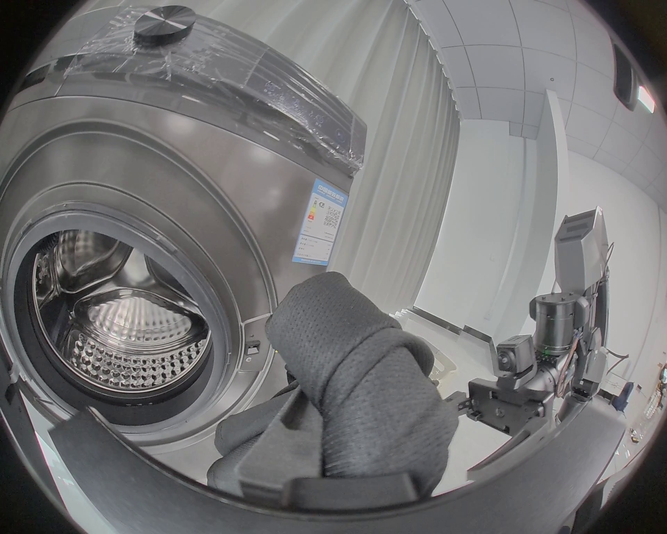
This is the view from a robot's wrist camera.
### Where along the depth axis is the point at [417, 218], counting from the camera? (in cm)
146

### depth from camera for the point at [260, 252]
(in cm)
20

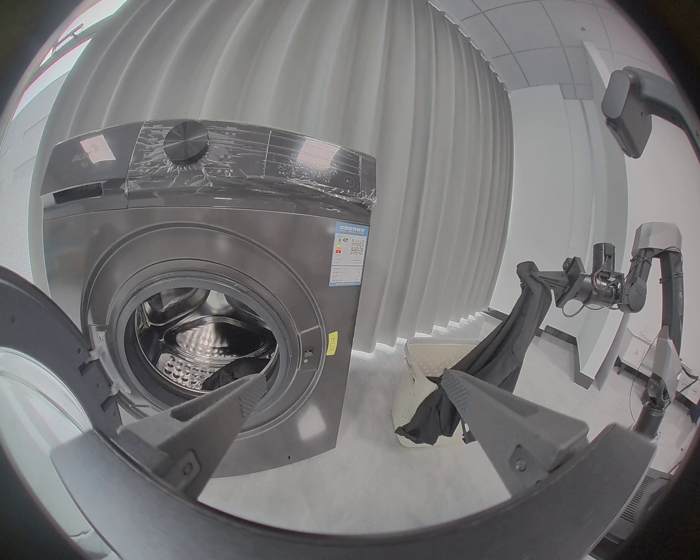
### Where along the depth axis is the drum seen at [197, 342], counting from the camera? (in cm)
51

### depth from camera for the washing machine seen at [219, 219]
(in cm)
21

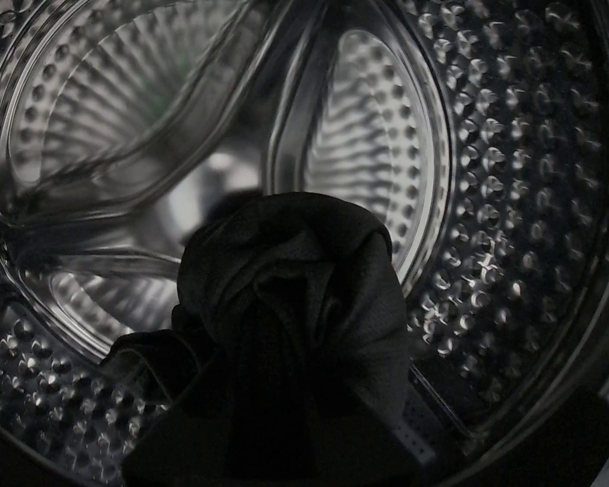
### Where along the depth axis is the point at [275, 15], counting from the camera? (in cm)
13

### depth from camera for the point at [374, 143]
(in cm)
18

